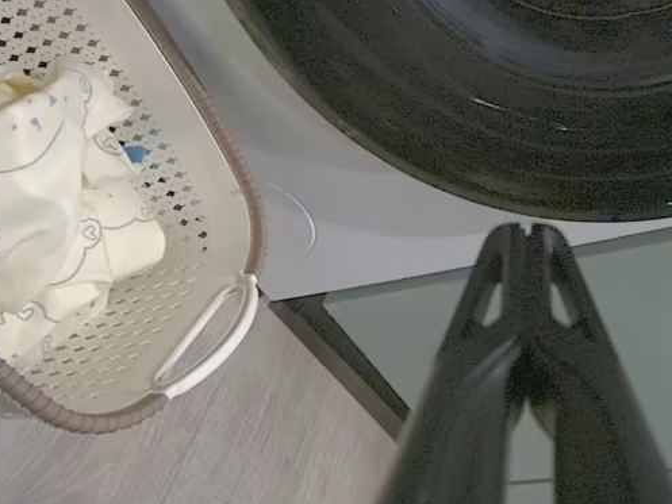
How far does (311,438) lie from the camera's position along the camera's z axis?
84.6 centimetres

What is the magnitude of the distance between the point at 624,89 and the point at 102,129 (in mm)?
358

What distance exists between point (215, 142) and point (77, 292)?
0.137m

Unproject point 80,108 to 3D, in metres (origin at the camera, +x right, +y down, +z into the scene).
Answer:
(-0.157, -0.092, 0.467)

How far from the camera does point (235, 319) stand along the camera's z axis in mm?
508

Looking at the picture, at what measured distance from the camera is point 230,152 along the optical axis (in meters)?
0.552

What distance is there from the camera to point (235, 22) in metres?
0.495

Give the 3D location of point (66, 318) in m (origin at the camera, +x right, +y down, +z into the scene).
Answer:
(-0.174, 0.041, 0.522)

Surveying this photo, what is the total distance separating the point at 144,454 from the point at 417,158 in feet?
1.159

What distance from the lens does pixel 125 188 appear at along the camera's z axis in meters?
0.545

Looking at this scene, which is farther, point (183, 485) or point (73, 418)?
point (183, 485)

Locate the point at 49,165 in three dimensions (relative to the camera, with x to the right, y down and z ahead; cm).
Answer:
(-16.4, -5.3, 44.7)

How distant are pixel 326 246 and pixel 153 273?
15.6cm

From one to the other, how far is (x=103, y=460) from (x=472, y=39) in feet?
1.431

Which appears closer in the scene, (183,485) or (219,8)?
(219,8)

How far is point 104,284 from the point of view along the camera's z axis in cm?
53.0

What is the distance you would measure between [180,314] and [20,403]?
12.3cm

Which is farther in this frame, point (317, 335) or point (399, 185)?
point (317, 335)

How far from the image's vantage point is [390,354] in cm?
76.5

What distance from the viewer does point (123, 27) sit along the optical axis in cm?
50.4

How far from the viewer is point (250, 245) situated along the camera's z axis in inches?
21.72
